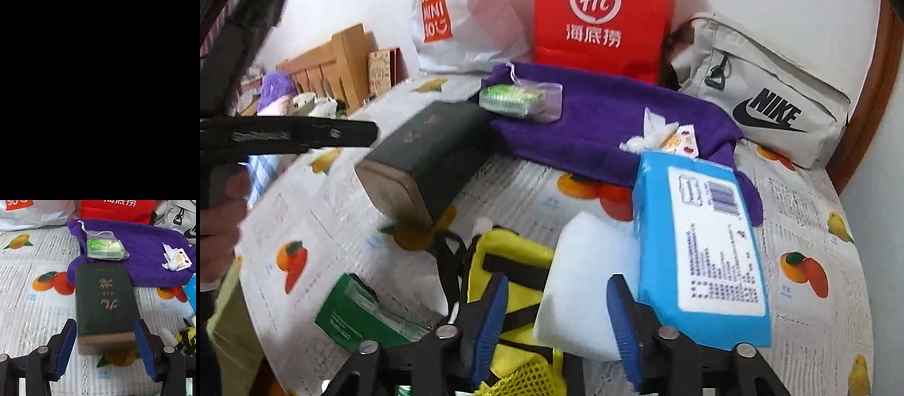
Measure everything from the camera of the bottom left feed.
Operator: How far back from the lens is the purple towel located at [145, 255], in inches? Roughly is fine.
Robot: Approximately 14 in
Operator: How far back from the lens is the fruit-print tablecloth located at [4, 288], in inches? Roughly is fine.
Robot: Approximately 9 in
Operator: How far back from the lens is the grey pouch located at [188, 221], in inches? Roughly is fine.
Robot: Approximately 16 in
